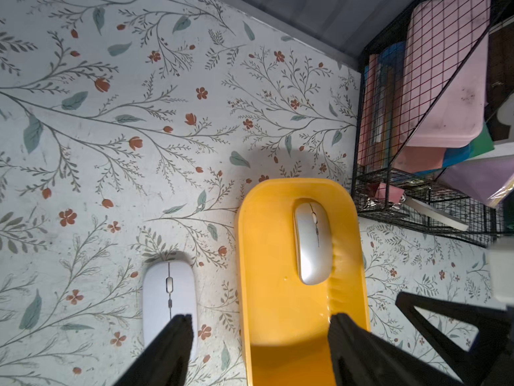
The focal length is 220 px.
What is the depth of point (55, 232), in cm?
23.6
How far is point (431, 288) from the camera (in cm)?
40.1
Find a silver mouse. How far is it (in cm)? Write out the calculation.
Location: (314, 243)
Edge pixels: (310, 202), (317, 283)
Span in pixels = √((317 - 310)² + (283 - 202)²) = 81 px
Actual span ≈ 10.4 cm
Distance = focal length · actual span / span in pixels = 220 · 10.4 / 81 = 28.2 cm
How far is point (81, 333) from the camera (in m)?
0.234
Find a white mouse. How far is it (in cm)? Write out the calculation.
Location: (168, 281)
Edge pixels: (142, 310), (196, 310)
Span in pixels = 196 - 142 = 54 px
Actual span ≈ 5.6 cm
Distance = focal length · actual span / span in pixels = 220 · 5.6 / 54 = 22.8 cm
